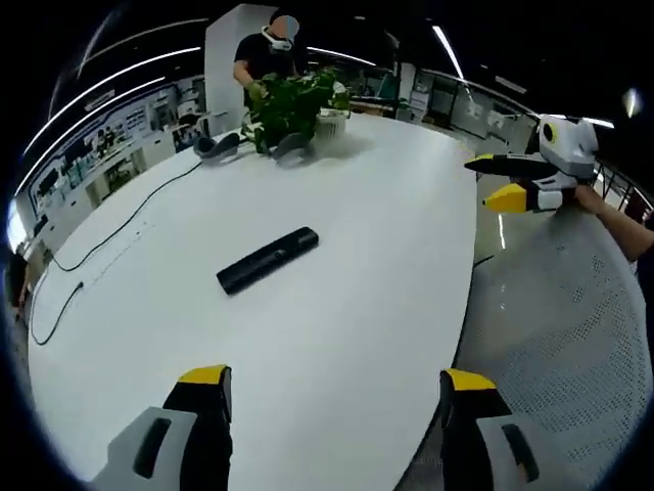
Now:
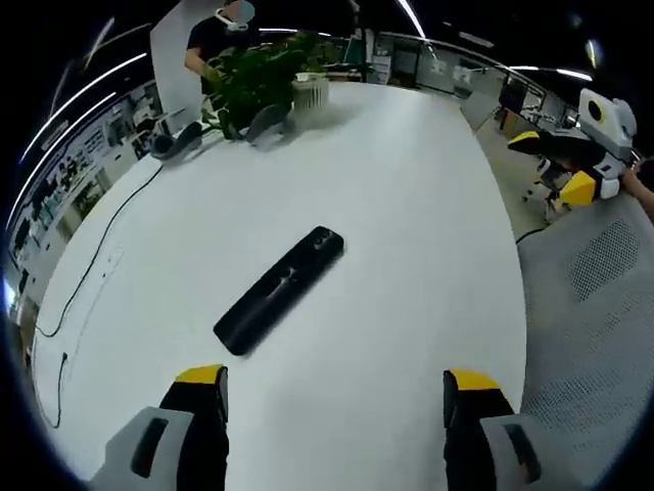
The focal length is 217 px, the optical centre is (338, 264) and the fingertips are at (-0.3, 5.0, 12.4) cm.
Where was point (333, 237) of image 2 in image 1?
[313, 236]
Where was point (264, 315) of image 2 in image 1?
[254, 272]
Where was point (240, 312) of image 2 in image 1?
[238, 268]
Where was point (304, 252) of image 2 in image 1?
[291, 240]
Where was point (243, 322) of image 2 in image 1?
[239, 273]
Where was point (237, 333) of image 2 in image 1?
[233, 281]
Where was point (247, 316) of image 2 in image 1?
[242, 271]
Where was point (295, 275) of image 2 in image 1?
[281, 252]
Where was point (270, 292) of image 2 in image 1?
[263, 258]
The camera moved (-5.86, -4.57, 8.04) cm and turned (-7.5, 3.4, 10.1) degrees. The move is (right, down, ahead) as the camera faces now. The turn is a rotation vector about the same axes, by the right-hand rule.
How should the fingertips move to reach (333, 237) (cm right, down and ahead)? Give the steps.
Match in image 1: (313, 236)
Lens distortion: small
With the camera's turn undone = (313, 236) rotated by (7.5, -3.4, -10.1) degrees = (292, 212)
Shift in x = 292 - 333 = -41 px
Pixels from centre = 292 - 338 = -46 px
Depth = (focal length * move right - pixels from centre * move ahead) / shift = (217 * (-5.86) - (-46) * 8.04) / (-41) = (-1271.62 - (-369.84)) / (-41) = -901.78 / (-41) = 22.0 cm
Right of the camera = (x - centre x) * depth / focal length = (333 - 338) * 22.0 / 217 = -0.5 cm
Down from the camera = (y - centre y) * depth / focal length = (237 - 264) * 22.0 / 217 = -2.7 cm
From the fingertips = (right, down, depth) - fingertips = (-0.5, -2.7, 22.0) - (-0.3, 5.0, 12.4) = (-0.2, -7.7, 9.6) cm
If I closed now, would that point be between the fingertips? no
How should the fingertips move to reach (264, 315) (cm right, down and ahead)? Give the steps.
Match in image 1: (254, 272)
Lens distortion: small
With the camera's turn undone = (254, 272) rotated by (7.5, -3.4, -10.1) degrees = (239, 260)
Shift in y = 260 - 315 = -55 px
Pixels from centre = 260 - 264 = -4 px
Depth = (focal length * move down - pixels from centre * move ahead) / shift = (217 * (-4.57) - (-4) * 8.04) / (-55) = (-991.69 - (-32.16)) / (-55) = -959.53 / (-55) = 17.4 cm
Right of the camera: about -6.4 cm
Down from the camera: about 4.4 cm
From the fingertips = (right, down, depth) - fingertips = (-6.4, 4.4, 17.4) - (-0.3, 5.0, 12.4) = (-6.1, -0.6, 5.0) cm
If I closed now, would that point be between the fingertips? no
